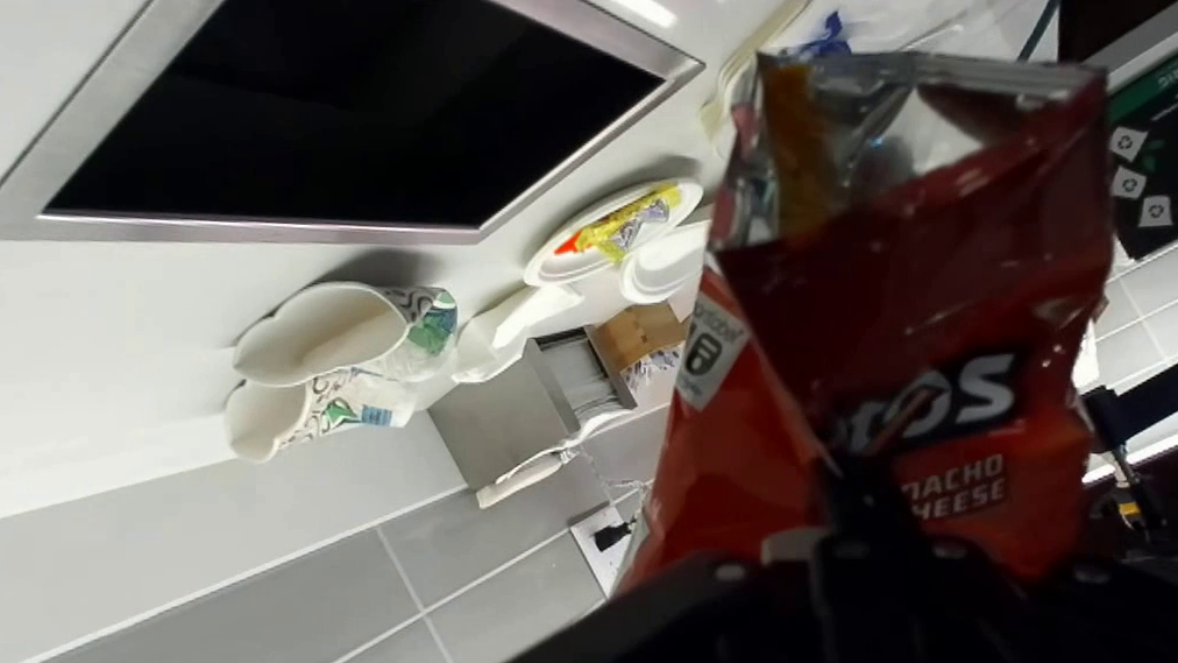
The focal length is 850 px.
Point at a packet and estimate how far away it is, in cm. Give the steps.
Pixel: (914, 231)
Opposite edges: (696, 309), (1078, 352)
Size in pixels = √((1078 − 696)² + (352 − 309)²) = 384 px
True size ≈ 6.7 cm
Distance from the camera = focal length × true size ÷ size in pixels = 850 × 6.7 ÷ 384 = 14.8 cm
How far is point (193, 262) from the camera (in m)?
0.39
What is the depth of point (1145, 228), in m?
1.42
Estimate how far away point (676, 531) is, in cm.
16.1
